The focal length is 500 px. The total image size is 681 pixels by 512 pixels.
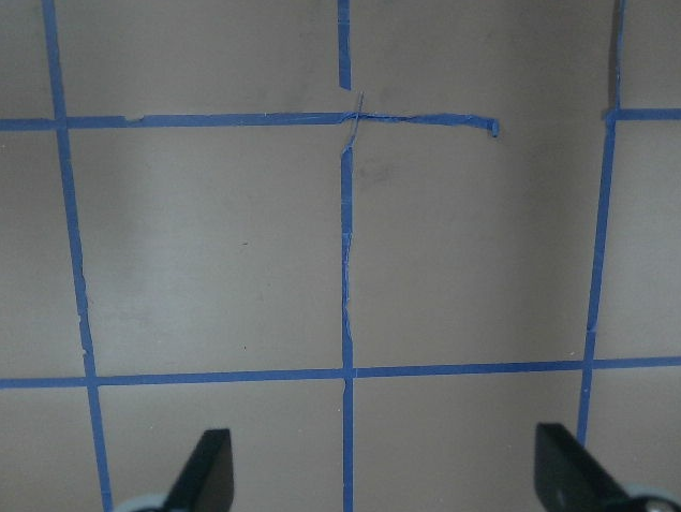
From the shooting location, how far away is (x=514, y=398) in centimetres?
49.6

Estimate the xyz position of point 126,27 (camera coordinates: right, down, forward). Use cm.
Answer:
(-17.8, -19.0, 41.4)

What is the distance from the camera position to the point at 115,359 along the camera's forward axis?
47.1 cm

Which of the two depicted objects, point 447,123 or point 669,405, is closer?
point 447,123

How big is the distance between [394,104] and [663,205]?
0.270 metres

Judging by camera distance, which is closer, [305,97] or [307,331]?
[305,97]

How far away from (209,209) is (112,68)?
14.2cm

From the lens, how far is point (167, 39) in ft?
1.368

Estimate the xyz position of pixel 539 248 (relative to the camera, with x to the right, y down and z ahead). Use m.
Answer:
(0.187, -0.007, 0.466)

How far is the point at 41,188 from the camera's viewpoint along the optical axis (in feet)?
1.433

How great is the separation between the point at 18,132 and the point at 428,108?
0.354m

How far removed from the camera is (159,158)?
0.436 meters

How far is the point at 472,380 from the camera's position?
49.0 cm

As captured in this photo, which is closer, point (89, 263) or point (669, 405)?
point (89, 263)

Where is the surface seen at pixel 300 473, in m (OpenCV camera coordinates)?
(-0.040, 0.221, 0.503)

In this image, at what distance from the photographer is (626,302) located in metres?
0.480

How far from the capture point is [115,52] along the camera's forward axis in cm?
41.8

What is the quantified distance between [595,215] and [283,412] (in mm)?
351

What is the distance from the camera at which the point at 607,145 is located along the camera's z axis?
0.449m

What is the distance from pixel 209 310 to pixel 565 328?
0.342 m

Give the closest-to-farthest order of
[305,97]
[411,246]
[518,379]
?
[305,97] → [411,246] → [518,379]

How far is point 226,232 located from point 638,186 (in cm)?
38.1

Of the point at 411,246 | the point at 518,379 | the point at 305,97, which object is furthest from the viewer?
the point at 518,379
